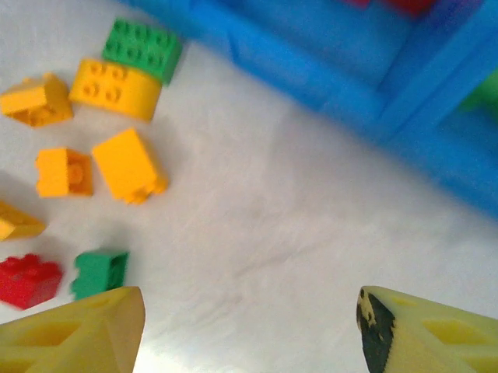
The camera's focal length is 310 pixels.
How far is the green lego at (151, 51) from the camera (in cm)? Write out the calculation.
Physical size ~ 5.1 cm
Endpoints: (110, 34), (177, 62)
Size in the image = sqrt((177 - 110)**2 + (62 - 34)**2) = 73 px
Distance from the camera = focal length * physical size / size in the image = 310 * 5.1 / 73 = 21.7 cm
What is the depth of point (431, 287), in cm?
21.9
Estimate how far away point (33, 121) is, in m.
0.228
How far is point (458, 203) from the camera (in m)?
0.224
